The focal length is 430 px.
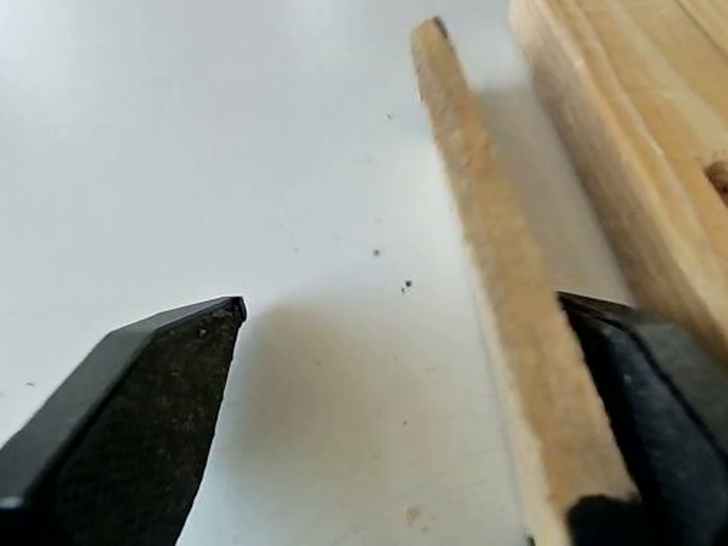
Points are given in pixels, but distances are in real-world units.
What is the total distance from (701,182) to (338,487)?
0.313 ft

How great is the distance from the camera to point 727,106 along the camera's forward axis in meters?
0.100

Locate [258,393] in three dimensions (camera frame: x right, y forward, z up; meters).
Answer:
(-0.022, 0.093, -0.026)

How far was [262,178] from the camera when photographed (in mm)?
120

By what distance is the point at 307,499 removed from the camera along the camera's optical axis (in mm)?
82

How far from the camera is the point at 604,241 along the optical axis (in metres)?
0.108

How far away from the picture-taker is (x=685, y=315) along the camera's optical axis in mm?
81

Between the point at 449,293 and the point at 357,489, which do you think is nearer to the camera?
the point at 357,489

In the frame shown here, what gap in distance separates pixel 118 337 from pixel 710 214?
110 millimetres

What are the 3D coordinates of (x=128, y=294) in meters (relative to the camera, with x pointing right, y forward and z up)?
(-0.055, 0.105, -0.005)

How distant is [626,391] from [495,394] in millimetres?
30

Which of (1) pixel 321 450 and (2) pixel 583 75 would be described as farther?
(2) pixel 583 75

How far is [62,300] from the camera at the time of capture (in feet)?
0.344

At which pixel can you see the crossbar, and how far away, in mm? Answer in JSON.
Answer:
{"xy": [496, 235], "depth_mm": 87}

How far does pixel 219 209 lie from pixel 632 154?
0.328 ft

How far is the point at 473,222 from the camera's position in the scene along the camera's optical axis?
0.091 metres

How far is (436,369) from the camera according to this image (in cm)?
9.3

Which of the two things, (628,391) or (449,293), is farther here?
(449,293)
